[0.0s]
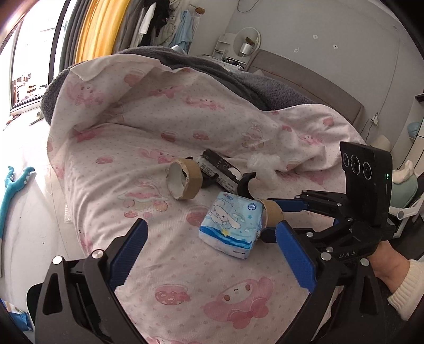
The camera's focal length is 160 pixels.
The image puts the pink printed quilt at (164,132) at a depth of 11.3 inches.
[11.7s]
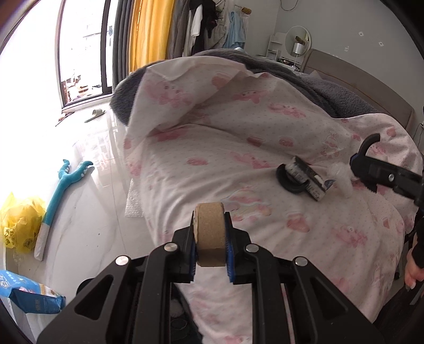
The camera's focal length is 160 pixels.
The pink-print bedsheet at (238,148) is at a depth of 11.1 inches.
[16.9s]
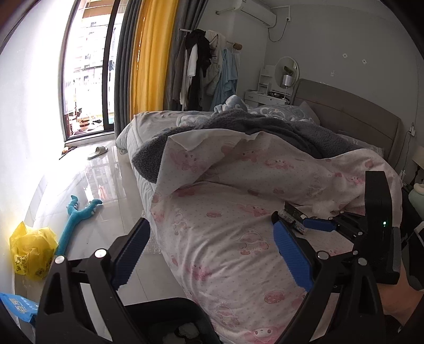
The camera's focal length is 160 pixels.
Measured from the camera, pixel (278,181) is 14.5 inches away.
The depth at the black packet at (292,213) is 11.8 inches.
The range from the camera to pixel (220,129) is 13.0 inches.
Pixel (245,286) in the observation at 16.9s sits 7.8 inches from the camera.
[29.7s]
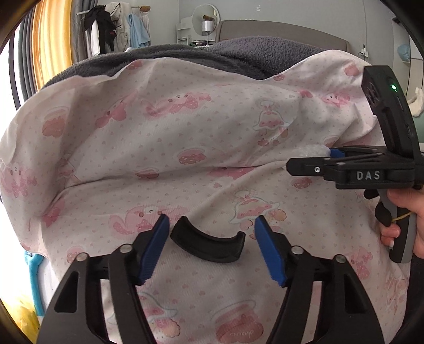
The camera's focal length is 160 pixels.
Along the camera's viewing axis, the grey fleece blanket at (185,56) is 9.1 inches out.
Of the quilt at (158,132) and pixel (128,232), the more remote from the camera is the quilt at (158,132).
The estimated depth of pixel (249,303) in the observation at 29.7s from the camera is 3.3 inches.
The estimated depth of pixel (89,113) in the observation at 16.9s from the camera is 81.7 inches.
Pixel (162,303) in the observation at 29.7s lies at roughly 3.3 inches from the camera.
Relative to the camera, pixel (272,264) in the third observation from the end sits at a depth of 2.5 inches.
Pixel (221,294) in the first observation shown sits 4.6 inches from the camera.
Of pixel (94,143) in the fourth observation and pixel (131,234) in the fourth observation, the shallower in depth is pixel (131,234) in the fourth observation.
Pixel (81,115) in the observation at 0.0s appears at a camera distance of 7.3 inches.
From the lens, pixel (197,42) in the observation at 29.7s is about 66.0 inches away.
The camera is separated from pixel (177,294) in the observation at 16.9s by 19.9 inches.
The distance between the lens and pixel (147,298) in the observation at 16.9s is 18.2 inches.
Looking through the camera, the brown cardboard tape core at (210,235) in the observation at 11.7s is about 3.5 inches away.
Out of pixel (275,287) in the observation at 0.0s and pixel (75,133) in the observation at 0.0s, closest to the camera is pixel (275,287) in the observation at 0.0s.
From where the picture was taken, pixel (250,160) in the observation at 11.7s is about 9.9 inches away.
